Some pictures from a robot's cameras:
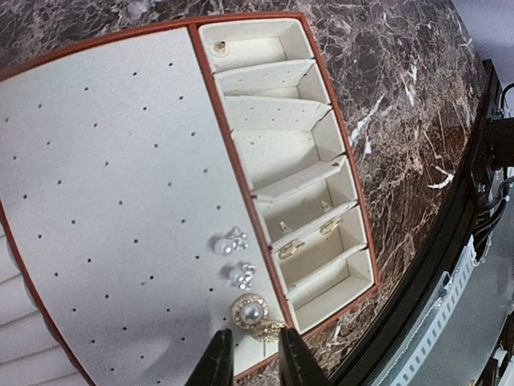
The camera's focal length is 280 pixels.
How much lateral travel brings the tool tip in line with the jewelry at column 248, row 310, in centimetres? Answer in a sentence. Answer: Measured left/right from the fingertips, the jewelry at column 248, row 310 sits 0.3 centimeters to the left.
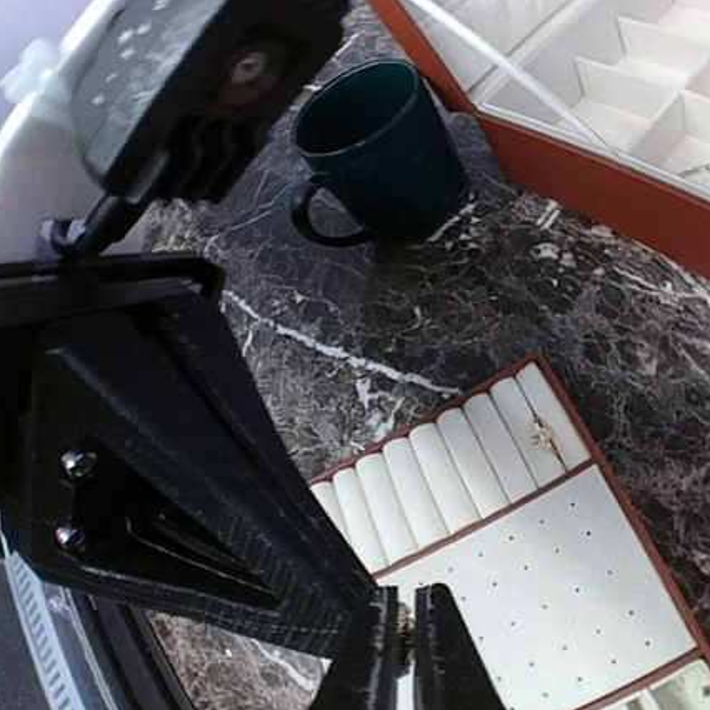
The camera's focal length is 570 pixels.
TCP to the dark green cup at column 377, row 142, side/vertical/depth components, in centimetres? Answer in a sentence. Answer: The gripper-frame move from the fingertips to the dark green cup at column 377, row 142 is 1.5 centimeters to the left, 4.4 centimeters up and 25.0 centimeters forward.
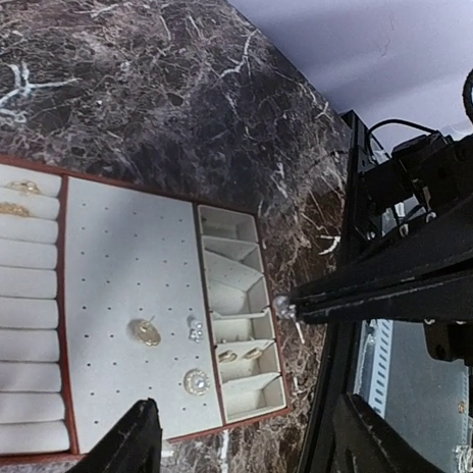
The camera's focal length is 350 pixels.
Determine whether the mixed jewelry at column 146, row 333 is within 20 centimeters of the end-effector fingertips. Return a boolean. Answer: true
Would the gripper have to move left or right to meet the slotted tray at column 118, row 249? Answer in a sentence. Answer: The slotted tray at column 118, row 249 lies to the gripper's left.
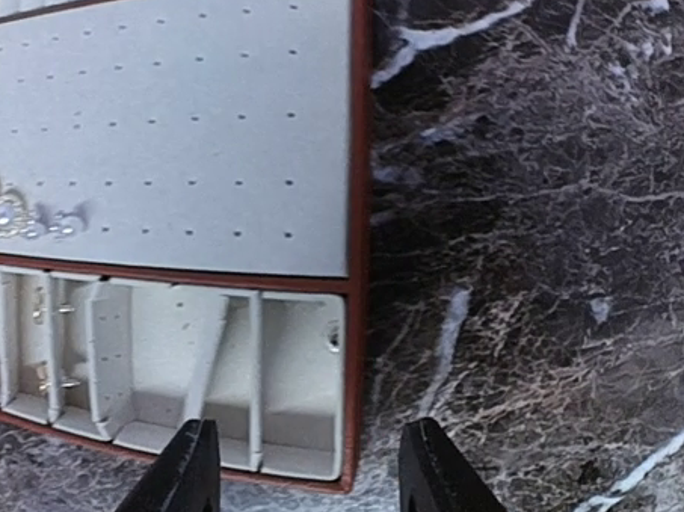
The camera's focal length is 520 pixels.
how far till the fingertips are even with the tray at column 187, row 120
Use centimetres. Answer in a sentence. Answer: The gripper's remaining advance to be level with the tray at column 187, row 120 is 7.8 centimeters.
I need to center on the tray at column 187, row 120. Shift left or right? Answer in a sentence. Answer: Compared with the jaws, the tray at column 187, row 120 is off to the left.
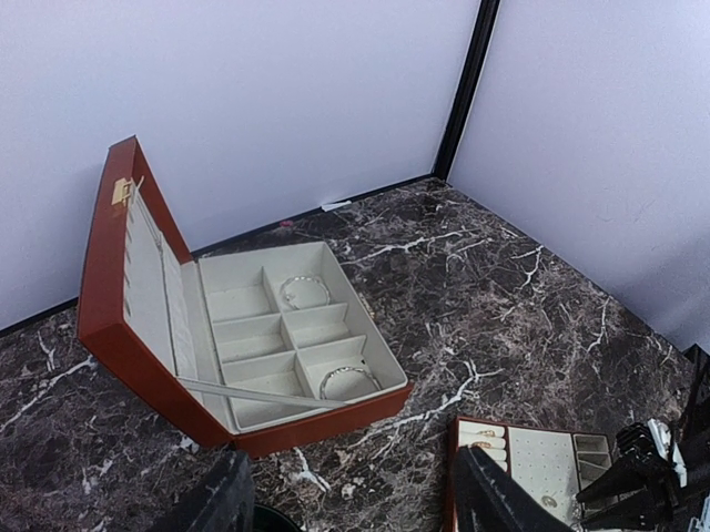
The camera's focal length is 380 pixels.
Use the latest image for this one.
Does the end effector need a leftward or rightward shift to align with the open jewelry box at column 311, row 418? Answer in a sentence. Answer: The side of the gripper that the open jewelry box at column 311, row 418 is on is the left.
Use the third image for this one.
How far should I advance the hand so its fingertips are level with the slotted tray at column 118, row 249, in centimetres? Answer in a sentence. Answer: Counting only the direction the gripper points, the slotted tray at column 118, row 249 is ahead of the jaw tips by 10.5 centimeters.
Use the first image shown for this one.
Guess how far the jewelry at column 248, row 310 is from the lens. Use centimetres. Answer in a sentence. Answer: The range from the camera to the jewelry at column 248, row 310 is 10.5 centimeters.
